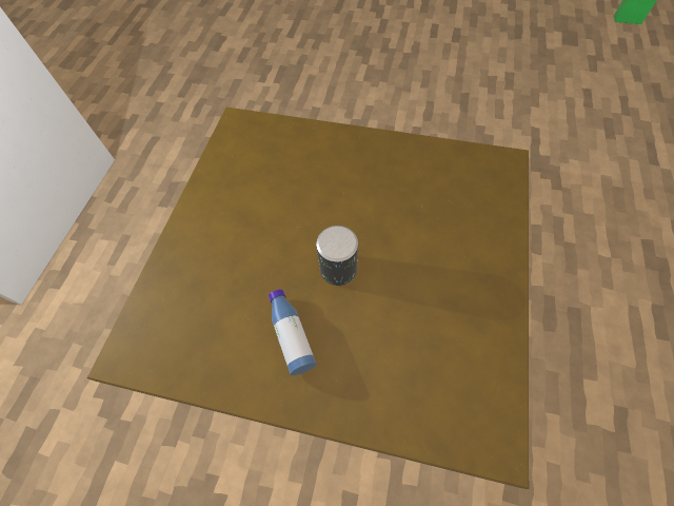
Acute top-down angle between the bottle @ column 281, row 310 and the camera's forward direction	19 degrees
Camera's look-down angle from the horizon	61 degrees
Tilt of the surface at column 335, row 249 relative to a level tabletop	0 degrees
